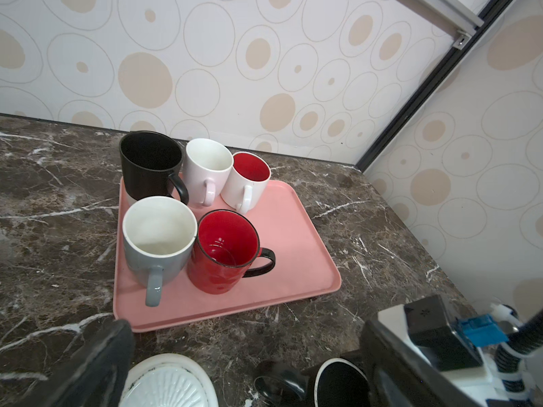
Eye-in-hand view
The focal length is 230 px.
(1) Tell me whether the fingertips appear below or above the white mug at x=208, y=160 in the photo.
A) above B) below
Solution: B
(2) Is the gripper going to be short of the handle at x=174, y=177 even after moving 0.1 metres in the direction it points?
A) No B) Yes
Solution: B
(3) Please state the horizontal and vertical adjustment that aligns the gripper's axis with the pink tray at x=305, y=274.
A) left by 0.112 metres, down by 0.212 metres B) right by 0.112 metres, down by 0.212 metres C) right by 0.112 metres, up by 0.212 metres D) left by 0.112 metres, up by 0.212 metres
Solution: B
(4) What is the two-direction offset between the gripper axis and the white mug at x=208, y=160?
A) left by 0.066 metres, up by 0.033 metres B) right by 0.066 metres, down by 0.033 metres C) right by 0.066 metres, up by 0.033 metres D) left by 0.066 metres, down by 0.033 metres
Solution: D
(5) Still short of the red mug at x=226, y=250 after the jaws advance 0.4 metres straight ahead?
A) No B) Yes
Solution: A
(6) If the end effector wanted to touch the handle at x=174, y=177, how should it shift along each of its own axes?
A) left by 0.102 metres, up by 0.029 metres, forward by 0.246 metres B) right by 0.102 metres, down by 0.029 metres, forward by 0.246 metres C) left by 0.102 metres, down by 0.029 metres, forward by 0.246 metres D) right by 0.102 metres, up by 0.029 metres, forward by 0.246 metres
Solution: C
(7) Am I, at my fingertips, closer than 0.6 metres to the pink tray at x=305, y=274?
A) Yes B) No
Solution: A
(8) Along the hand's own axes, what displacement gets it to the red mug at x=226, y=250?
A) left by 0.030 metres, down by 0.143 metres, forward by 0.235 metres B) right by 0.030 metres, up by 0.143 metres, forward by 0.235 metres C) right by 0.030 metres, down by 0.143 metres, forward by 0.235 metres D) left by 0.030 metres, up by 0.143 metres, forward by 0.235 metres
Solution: A
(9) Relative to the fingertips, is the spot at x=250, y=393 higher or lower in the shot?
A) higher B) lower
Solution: B
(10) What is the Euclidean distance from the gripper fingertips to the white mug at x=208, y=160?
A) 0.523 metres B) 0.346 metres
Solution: B
